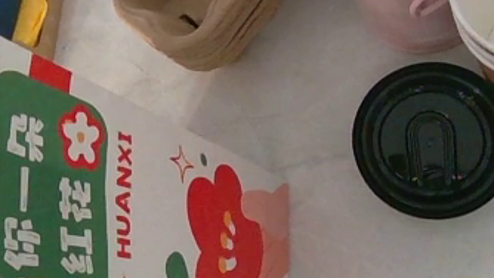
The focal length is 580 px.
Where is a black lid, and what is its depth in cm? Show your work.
Pixel: (432, 129)
Edge pixels: (434, 64), (434, 218)
Size in pixels = 218 − 64 = 154 px
True size ≈ 8.8 cm
Distance from the camera = focal length × true size ÷ size in pixels = 580 × 8.8 ÷ 154 = 33.1 cm
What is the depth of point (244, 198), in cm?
33.4
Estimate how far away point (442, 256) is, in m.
0.350
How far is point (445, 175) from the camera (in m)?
0.341
